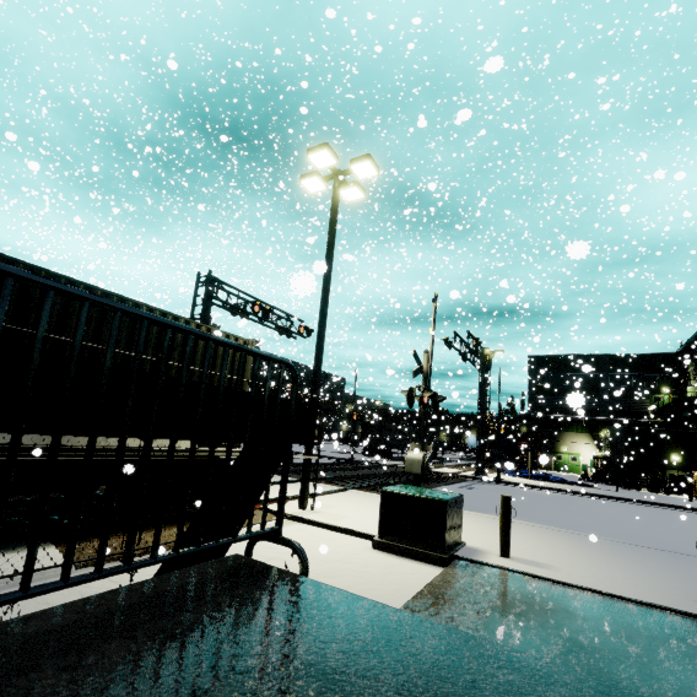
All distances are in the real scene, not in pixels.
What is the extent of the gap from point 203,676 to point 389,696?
0.48 m

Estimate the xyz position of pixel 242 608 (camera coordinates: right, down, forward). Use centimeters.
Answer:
(-38, 94, 136)

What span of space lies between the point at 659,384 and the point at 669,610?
52.2 m

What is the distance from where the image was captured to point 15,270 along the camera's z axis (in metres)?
0.97

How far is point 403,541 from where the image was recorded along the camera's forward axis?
7.57 metres

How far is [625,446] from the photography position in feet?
113

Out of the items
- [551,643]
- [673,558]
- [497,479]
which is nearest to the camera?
[551,643]

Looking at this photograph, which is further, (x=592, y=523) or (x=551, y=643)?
(x=592, y=523)

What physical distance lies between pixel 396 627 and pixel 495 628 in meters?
4.43

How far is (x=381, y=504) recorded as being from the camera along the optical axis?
7947mm

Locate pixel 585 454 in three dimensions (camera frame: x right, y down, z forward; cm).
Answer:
(2908, 1327, 4910)

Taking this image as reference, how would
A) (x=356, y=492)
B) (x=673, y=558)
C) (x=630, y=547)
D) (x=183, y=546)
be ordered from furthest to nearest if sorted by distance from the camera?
(x=356, y=492), (x=630, y=547), (x=673, y=558), (x=183, y=546)

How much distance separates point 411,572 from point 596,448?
5185cm

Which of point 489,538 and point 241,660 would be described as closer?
point 241,660

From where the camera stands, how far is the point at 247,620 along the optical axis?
128cm

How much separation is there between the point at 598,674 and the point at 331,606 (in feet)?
14.1

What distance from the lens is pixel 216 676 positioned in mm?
971

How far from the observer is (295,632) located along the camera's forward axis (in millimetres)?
1234

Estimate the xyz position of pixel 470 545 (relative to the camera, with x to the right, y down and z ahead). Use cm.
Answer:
(257, 422, 829)

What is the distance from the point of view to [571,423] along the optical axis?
50612 mm

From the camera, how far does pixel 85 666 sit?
94 cm

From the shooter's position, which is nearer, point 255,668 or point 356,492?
point 255,668

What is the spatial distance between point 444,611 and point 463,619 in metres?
0.25
